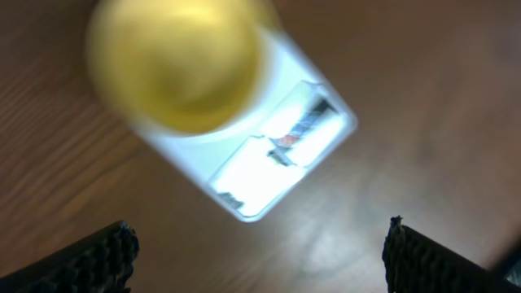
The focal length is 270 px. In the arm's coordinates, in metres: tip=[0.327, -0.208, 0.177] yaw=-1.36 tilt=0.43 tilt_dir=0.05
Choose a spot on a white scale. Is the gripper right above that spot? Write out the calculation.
White scale: pixel (247, 161)
Where the gripper would land: (248, 174)
Offset right in the image ≈ -0.001 m
Offset up in the image ≈ 0.014 m
Image right, in the arm's axes = (cos(yaw), sin(yaw)) = (cos(-1.36), sin(-1.36)) = (0.209, -0.978)
Image up, in the arm's axes = (-sin(yaw), cos(yaw)) = (0.978, 0.209)
Move = offset right * image right + offset up * image up = -0.001 * (0.209, -0.978) + 0.014 * (0.978, 0.209) = (0.013, 0.004) m
Target = tip + move = (0.327, -0.208) + (0.013, 0.004) = (0.340, -0.204) m
Length of the move = sqrt(0.013^2 + 0.004^2) = 0.014 m
Lined up (within 0.02 m)? 0.014 < 0.02, so yes
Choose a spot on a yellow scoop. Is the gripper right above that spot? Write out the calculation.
Yellow scoop: pixel (176, 53)
Where the gripper would land: (248, 174)
Offset right in the image ≈ -0.063 m
Offset up in the image ≈ 0.108 m
Image right, in the arm's axes = (cos(yaw), sin(yaw)) = (cos(-1.36), sin(-1.36)) = (0.209, -0.978)
Image up, in the arm's axes = (-sin(yaw), cos(yaw)) = (0.978, 0.209)
Move = offset right * image right + offset up * image up = -0.063 * (0.209, -0.978) + 0.108 * (0.978, 0.209) = (0.092, 0.084) m
Target = tip + move = (0.327, -0.208) + (0.092, 0.084) = (0.419, -0.124) m
Length of the move = sqrt(0.092^2 + 0.084^2) = 0.125 m
Lined up (within 0.02 m)? 0.125 >= 0.02, so no
